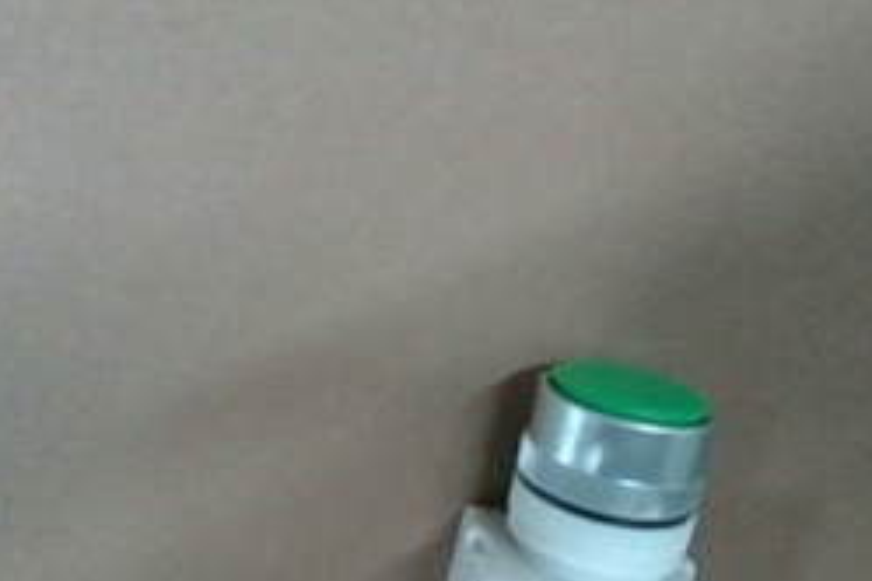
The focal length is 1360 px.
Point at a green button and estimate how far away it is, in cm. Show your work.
Location: (621, 390)
Endpoints: (556, 370), (708, 421)
Span in pixels = √((708 − 556)² + (421 − 370)²) = 160 px
Actual span ≈ 2.4 cm
Depth = focal length × actual span ÷ span in pixels = 1360 × 2.4 ÷ 160 = 20.4 cm
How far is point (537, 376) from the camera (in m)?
0.213
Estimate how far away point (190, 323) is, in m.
0.206
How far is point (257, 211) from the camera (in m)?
0.202
